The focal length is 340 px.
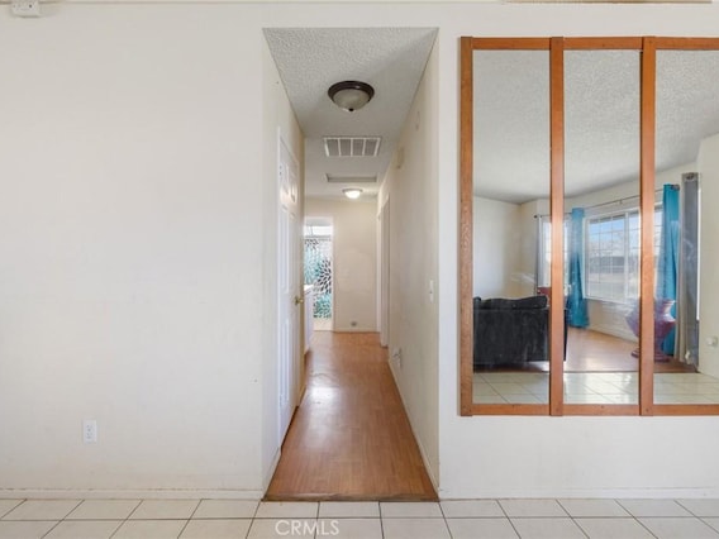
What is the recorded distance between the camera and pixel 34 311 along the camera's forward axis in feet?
5.93

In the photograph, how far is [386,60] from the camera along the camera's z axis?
2037mm

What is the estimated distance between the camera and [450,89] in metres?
1.79

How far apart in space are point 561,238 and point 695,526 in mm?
1482

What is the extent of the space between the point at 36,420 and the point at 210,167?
63.8 inches

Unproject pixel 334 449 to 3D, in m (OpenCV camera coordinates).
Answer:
(-0.16, 1.19, 2.28)

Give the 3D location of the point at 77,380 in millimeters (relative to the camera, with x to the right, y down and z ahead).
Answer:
(-1485, 584, 1814)

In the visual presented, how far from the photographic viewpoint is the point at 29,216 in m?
1.80

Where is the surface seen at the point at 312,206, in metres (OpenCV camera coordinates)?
(-0.89, -1.17, 6.45)

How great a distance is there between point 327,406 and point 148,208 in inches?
81.7

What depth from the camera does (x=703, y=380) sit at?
193 centimetres

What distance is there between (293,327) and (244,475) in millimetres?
1115

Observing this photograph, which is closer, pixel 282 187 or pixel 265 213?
pixel 265 213

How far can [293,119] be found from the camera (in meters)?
2.68

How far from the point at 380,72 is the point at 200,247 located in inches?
60.1

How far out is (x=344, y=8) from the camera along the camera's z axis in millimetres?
1792

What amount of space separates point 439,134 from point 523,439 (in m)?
1.66

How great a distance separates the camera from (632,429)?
1.82 meters

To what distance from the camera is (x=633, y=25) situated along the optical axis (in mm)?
1802
